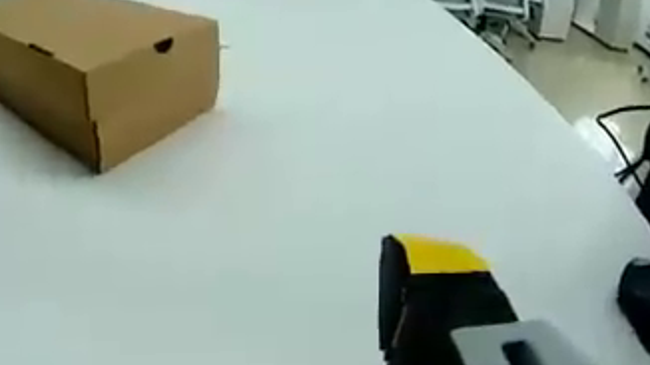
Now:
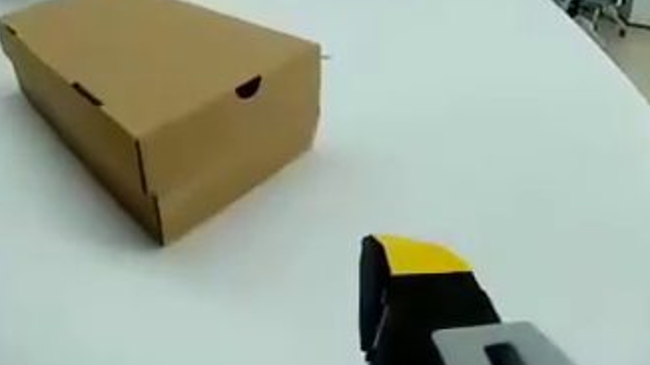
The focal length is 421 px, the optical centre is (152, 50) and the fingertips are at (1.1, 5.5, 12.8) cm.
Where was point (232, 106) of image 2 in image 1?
[151, 58]
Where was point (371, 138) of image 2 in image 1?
[270, 111]
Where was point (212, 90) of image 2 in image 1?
[138, 44]
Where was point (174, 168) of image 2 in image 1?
[109, 101]
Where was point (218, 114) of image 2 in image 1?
[141, 62]
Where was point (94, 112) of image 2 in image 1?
[46, 62]
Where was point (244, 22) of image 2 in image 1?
[159, 8]
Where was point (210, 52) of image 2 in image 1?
[134, 25]
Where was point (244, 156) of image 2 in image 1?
[160, 108]
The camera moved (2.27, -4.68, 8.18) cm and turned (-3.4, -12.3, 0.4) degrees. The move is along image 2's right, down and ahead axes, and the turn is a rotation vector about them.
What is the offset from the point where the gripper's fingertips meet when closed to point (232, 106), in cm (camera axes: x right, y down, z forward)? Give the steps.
Match in image 1: (151, 58)
Lens distortion: small
Corrected for the turn = (151, 58) rotated by (3.4, 12.3, -0.4) degrees = (243, 32)
Disparity in y = 32 − 106 = -74 px
Pixels from centre = 32 − 50 = -18 px
Depth = (focal length × move down − pixels from centre × move ahead) ÷ disparity = (421 × (-4.68) − (-18) × 8.18) ÷ (-74) = (-1970.28 − (-147.24)) ÷ (-74) = -1823.04 ÷ (-74) = 24.6 cm
Right of the camera = (x − centre x) × depth ÷ focal length = (232 − 152) × 24.6 ÷ 421 = 4.7 cm
Down from the camera = (y − centre y) × depth ÷ focal length = (106 − 50) × 24.6 ÷ 421 = 3.3 cm
From the fingertips = (right, down, depth) − fingertips = (4.7, 3.3, 24.6) − (1.1, 5.5, 12.8) = (3.6, -2.2, 11.8) cm
Would the fingertips close on that exact spot? no
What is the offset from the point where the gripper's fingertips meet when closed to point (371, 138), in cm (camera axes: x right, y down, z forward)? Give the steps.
Match in image 1: (270, 111)
Lens distortion: too large to triangulate
Estimated depth ≈ 31.7 cm
Right of the camera ≈ 18.6 cm
Down from the camera ≈ 7.5 cm
From the fingertips = (right, down, depth) − fingertips = (18.6, 7.5, 31.7) − (1.1, 5.5, 12.8) = (17.5, 2.0, 18.9) cm
Would the fingertips close on that exact spot? no
